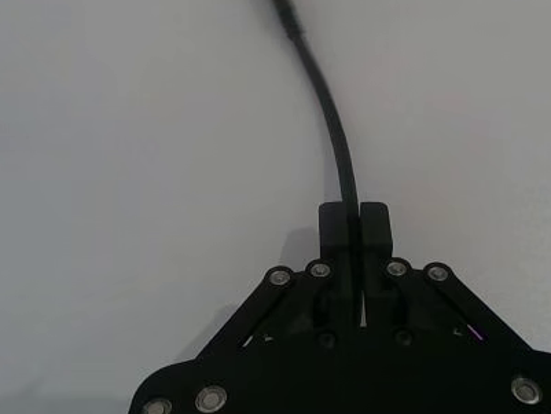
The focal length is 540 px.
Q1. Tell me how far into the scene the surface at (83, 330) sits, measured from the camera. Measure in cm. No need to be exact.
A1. 19 cm.

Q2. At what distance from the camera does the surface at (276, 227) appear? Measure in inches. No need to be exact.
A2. 7 in.

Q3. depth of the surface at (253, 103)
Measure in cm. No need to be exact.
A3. 20 cm.

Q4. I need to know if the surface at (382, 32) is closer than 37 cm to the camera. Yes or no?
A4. Yes.

